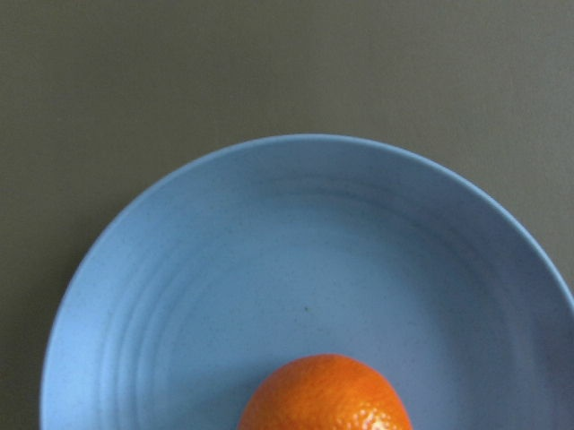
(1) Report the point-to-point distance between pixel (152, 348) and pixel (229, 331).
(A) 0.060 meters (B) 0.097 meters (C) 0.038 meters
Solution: C
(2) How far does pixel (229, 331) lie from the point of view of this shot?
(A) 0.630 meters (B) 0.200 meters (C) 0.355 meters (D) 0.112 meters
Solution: B
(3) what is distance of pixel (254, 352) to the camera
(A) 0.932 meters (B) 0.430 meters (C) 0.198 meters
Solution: C
